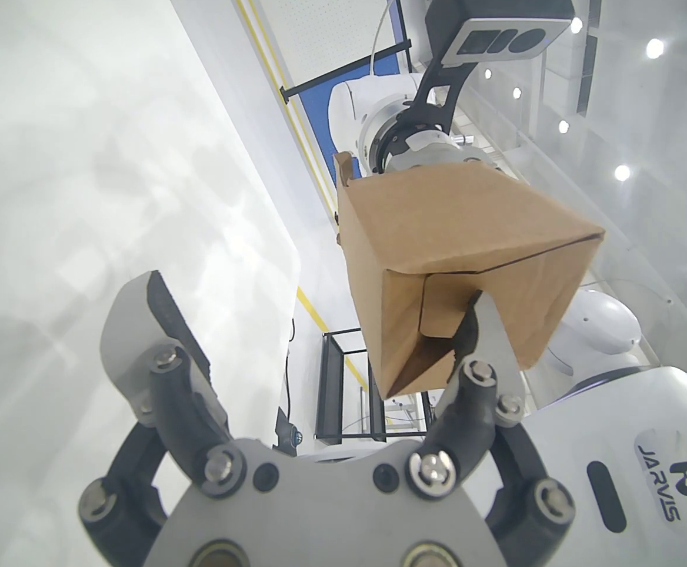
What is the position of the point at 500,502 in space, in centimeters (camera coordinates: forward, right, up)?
(7.1, 4.0, -5.6)

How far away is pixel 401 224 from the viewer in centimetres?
10.9

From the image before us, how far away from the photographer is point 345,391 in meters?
2.60

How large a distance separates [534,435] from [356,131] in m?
0.44

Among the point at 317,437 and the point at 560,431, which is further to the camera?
the point at 317,437

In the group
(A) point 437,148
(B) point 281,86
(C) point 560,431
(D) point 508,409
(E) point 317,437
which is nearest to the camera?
(D) point 508,409

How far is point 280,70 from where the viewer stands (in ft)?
7.94

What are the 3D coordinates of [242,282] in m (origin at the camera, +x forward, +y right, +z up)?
(0.414, -0.151, 0.002)

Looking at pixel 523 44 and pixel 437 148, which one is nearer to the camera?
pixel 523 44

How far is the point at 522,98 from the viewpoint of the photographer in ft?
15.83

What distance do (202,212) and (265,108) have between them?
2280 mm

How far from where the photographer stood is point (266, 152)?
79.45 inches

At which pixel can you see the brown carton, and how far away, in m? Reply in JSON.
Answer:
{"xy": [469, 239], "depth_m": 0.097}

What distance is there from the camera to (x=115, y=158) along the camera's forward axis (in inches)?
9.37

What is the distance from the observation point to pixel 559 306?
4.63 inches

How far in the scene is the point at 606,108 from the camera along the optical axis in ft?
11.51

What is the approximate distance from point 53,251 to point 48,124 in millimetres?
99

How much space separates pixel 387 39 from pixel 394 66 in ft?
0.70
